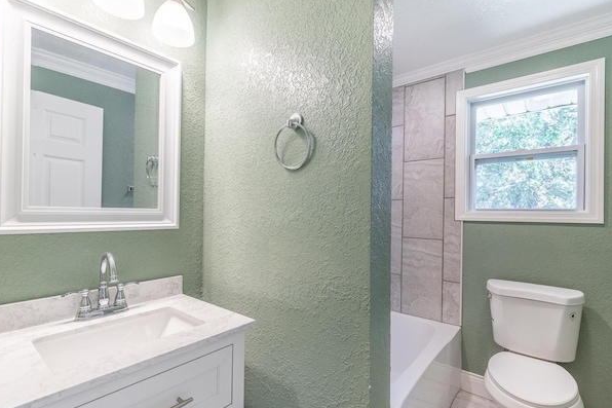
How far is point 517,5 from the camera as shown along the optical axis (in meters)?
1.63

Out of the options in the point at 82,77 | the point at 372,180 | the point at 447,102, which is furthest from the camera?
the point at 447,102

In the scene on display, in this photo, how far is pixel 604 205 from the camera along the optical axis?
5.62 ft

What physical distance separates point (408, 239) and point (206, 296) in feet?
5.33

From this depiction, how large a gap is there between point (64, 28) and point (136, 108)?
33 centimetres

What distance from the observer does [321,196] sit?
1017mm

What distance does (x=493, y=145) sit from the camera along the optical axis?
7.11ft

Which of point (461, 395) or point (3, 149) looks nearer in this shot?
point (3, 149)

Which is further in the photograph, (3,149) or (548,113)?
(548,113)

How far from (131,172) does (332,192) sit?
0.86 m

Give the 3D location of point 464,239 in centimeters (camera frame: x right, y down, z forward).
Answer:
(115, 26, 214)

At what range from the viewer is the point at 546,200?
196 cm

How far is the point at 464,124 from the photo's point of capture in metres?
2.15

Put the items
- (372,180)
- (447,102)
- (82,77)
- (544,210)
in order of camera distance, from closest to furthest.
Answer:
(372,180) < (82,77) < (544,210) < (447,102)

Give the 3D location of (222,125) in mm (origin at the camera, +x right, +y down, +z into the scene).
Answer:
(-395, -367, 1373)

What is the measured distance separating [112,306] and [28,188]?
0.50 metres

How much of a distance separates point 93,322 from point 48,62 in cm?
92

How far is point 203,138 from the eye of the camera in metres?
1.46

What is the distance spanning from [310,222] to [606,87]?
6.57 feet

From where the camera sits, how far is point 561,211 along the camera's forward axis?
1839mm

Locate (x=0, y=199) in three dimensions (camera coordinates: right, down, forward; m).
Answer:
(-0.97, -0.01, 0.91)

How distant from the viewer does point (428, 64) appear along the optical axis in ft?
7.38
